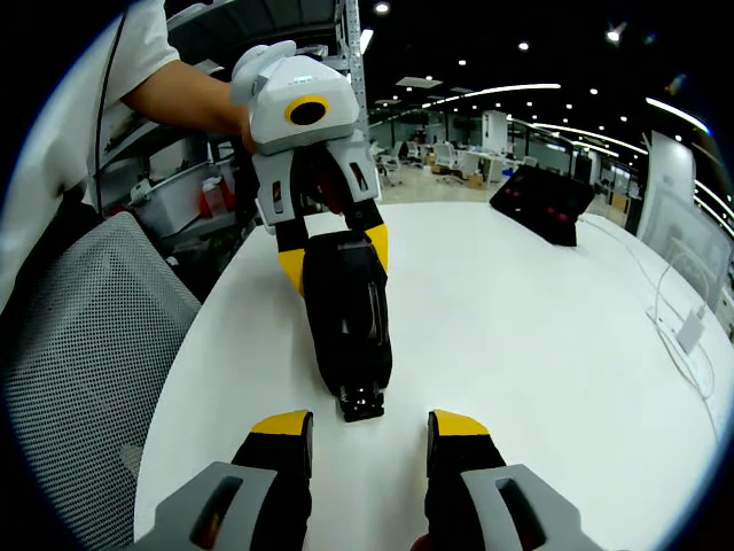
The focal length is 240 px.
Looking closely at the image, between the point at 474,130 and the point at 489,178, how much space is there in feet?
8.00

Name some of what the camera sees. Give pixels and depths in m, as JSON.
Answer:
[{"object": "case", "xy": [346, 303], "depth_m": 0.130}, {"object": "hook", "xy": [361, 402], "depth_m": 0.133}]

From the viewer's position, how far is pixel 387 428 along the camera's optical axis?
0.421 feet

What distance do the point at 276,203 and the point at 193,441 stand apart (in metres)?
0.19

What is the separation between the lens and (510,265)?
0.884 ft

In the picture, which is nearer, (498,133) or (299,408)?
(299,408)

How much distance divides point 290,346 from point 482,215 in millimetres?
426

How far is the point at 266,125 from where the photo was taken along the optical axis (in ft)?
0.38

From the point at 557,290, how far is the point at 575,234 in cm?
19.8

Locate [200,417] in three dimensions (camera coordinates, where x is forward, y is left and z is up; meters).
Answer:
(0.129, 0.126, -0.093)

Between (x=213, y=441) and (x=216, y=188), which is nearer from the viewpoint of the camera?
(x=213, y=441)

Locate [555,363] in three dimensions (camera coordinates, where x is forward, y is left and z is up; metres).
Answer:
(0.144, -0.145, -0.056)

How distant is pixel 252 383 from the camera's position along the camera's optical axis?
160mm

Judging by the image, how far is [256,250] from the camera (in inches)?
14.56

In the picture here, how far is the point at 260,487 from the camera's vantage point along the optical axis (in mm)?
45

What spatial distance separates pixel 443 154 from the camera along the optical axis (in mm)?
3771

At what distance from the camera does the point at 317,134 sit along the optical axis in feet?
0.46

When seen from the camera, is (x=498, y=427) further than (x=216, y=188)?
No
